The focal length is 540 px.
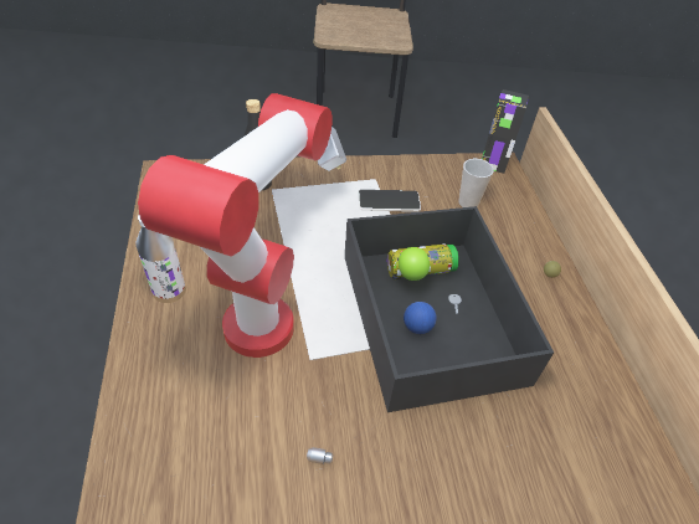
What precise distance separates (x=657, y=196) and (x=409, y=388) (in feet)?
7.163

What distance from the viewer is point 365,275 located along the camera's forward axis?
41.52 inches

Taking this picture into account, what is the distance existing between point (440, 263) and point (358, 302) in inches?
7.93

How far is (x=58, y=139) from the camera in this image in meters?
2.553

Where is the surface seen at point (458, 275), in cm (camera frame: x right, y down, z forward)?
(25.2, 3.0, 122.7)

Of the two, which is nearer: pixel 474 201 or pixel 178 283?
pixel 178 283

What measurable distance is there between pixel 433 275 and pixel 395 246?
0.111 meters

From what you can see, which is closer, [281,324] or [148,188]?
[148,188]

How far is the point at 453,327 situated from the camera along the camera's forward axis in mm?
1125

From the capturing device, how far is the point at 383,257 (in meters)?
1.251

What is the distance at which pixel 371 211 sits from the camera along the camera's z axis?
4.468 ft

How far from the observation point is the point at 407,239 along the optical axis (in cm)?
123.7

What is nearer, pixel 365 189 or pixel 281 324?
pixel 281 324

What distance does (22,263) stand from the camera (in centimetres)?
203.8

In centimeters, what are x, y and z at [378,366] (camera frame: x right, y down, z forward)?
(5.6, 20.0, 102.1)

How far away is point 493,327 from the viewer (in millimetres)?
1130

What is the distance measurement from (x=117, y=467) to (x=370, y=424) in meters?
0.430
